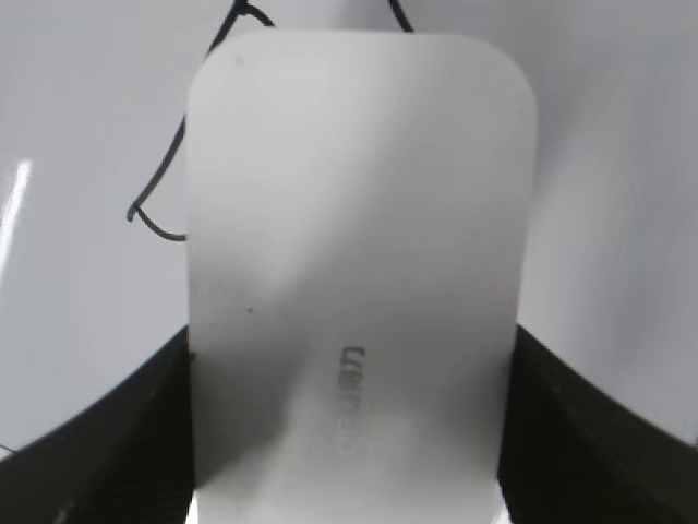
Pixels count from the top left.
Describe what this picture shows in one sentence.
A white, rounded rectangular object with faint grey lettering is held between two dark gripper fingers in front of a glossy whitish surface with thin black lines drawn on it.
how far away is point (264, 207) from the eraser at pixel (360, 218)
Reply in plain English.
I get 0.7 in.
